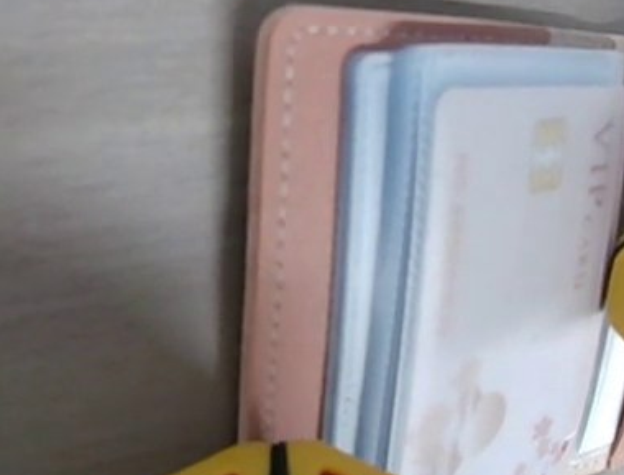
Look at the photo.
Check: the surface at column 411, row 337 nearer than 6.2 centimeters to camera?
no

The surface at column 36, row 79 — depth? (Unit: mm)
Estimated at 72 millimeters.

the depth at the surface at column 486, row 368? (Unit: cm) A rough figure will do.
11 centimeters or so.

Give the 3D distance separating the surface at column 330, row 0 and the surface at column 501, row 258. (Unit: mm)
Roughly 47 millimeters.

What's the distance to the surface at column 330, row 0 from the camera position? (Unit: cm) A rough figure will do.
Maybe 9 centimeters.

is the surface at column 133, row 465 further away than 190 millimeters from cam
no

